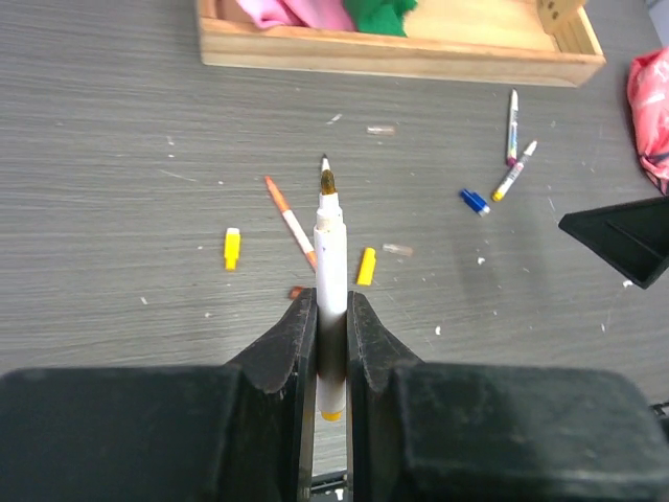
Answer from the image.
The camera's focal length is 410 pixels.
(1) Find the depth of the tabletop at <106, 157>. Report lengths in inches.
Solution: Maybe 15.5 in.
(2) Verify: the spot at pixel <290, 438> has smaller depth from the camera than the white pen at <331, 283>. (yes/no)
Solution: yes
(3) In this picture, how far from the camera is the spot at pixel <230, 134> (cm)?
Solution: Roughly 43.9 cm from the viewpoint.
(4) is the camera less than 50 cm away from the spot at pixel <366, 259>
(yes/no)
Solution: yes
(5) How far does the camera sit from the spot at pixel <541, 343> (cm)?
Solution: Roughly 47.4 cm from the viewpoint.
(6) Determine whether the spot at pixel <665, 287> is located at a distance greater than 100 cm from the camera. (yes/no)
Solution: no
